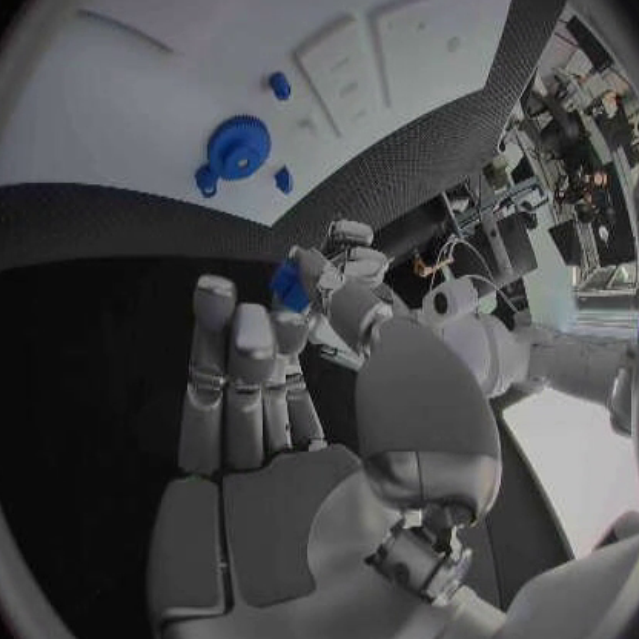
1. Please identify which of the spot at pixel [446, 205] and the round blue gear near [237, 146] is nearest the camera.
the round blue gear near [237, 146]
2. Give me the range from the camera to the spot at pixel [318, 235].
49.5cm
3. depth from camera for the spot at pixel [487, 212]
90.7cm
